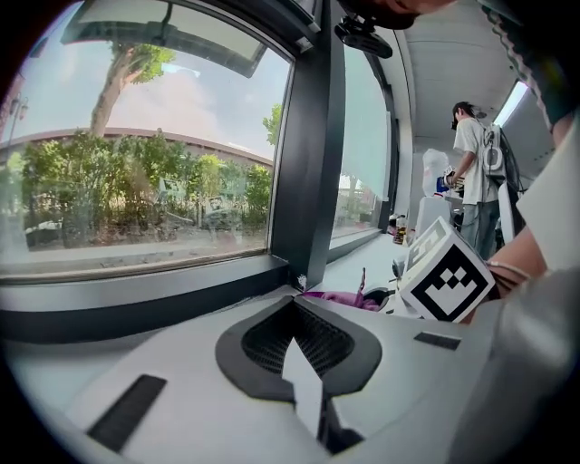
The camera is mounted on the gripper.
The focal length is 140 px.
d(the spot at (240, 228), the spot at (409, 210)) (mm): 2866
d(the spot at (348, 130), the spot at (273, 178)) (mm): 538
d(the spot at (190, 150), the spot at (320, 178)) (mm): 229
